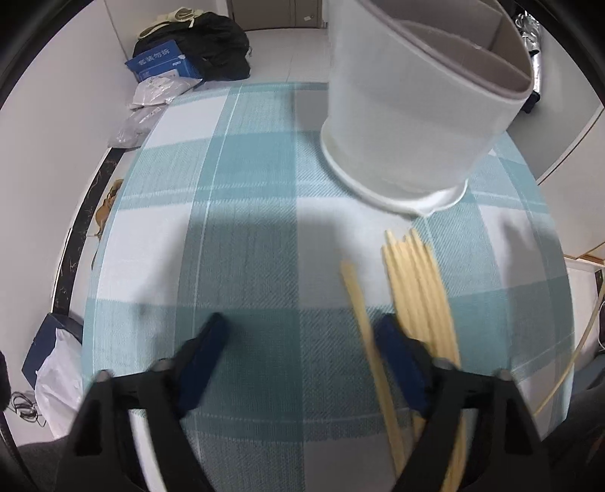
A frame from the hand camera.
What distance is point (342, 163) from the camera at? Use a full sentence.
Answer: The distance from the camera to point (342, 163) is 13.1 centimeters.
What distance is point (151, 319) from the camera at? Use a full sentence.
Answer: The distance from the camera to point (151, 319) is 11.3 centimeters.
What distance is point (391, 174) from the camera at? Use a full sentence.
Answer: The distance from the camera to point (391, 174) is 11.2 centimeters.
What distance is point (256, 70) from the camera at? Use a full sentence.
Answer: The distance from the camera to point (256, 70) is 94.7 centimeters.
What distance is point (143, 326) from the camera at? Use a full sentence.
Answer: The distance from the camera to point (143, 326) is 11.2 centimeters.
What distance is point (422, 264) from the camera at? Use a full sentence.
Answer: The distance from the camera to point (422, 264) is 12.6 centimeters.
